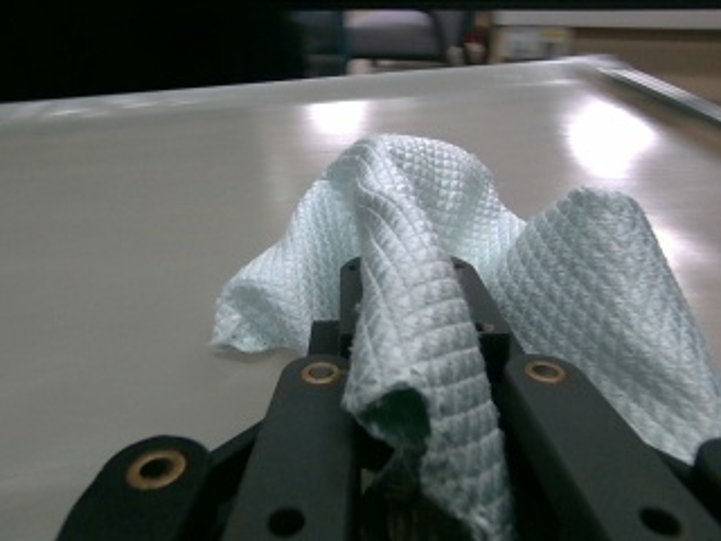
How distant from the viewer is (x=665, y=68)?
4.124ft

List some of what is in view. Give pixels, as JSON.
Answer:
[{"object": "smooth grey top shelf", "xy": [57, 258]}, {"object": "cloth", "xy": [566, 296]}]

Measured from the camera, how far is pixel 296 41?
1.448 meters

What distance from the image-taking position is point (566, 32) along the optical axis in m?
1.295

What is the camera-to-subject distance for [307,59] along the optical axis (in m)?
1.533

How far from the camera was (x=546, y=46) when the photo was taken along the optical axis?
132.9cm

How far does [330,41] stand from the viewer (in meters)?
1.744

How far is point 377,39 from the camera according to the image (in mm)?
3092

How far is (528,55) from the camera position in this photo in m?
1.359
